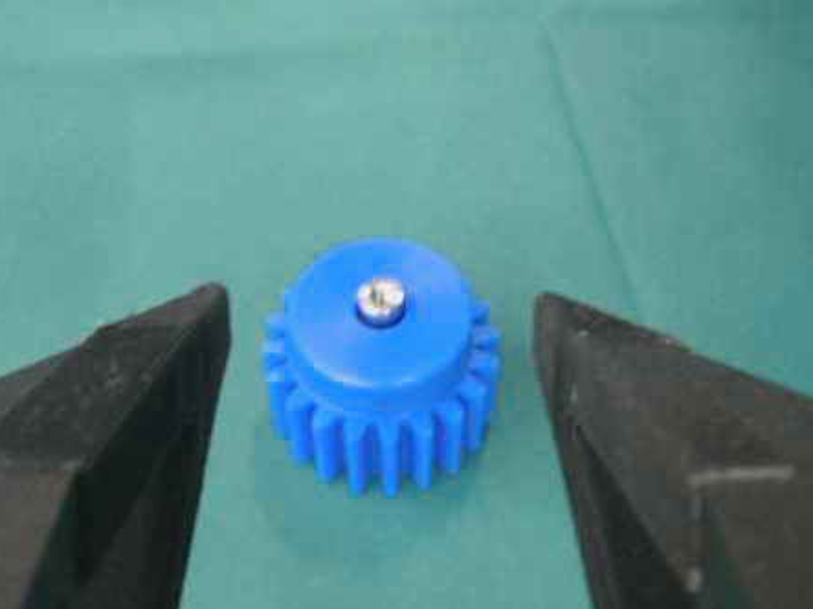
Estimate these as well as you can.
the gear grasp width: 6cm
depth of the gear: 30cm
